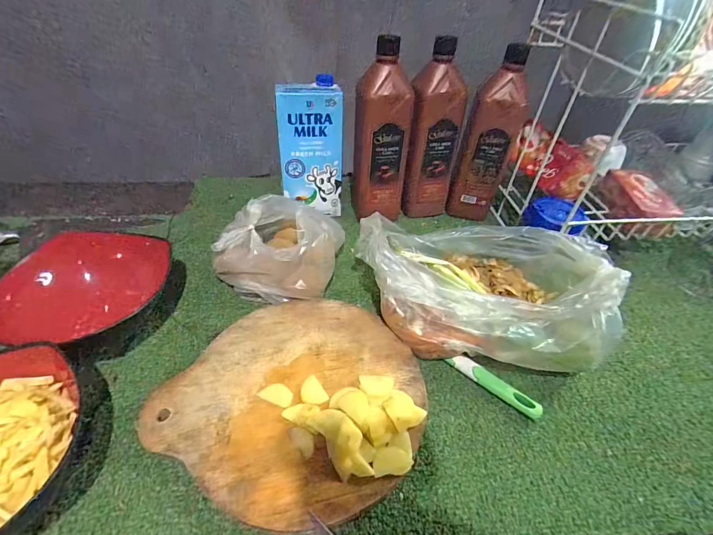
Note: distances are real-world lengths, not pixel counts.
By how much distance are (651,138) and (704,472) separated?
650mm

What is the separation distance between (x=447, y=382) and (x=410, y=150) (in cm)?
34.9

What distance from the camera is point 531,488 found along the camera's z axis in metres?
0.328

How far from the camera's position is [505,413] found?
0.376 metres

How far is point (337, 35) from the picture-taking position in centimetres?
108.6

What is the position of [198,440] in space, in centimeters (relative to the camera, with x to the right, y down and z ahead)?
(-14.4, 15.7, 32.9)

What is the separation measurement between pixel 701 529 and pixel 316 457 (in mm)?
337

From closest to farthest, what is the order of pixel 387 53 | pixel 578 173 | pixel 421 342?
pixel 421 342 → pixel 387 53 → pixel 578 173

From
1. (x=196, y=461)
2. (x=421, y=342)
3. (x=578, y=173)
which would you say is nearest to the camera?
(x=196, y=461)

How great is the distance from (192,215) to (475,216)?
0.484 m

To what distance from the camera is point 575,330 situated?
0.380 m

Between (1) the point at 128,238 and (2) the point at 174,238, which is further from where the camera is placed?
(2) the point at 174,238

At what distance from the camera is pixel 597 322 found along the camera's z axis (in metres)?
0.382

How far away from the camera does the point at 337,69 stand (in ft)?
3.715

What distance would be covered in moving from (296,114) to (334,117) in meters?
0.054

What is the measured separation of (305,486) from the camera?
1.004 ft

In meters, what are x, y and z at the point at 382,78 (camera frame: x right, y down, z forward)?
(0.033, -0.247, 0.472)

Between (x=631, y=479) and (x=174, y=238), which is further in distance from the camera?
(x=174, y=238)

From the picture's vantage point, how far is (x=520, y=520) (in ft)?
1.012

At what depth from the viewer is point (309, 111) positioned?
20.03 inches

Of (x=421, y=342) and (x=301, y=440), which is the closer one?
(x=301, y=440)

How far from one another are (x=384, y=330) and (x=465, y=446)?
0.147 metres

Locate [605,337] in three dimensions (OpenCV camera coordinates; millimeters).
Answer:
(270, 75, 392)
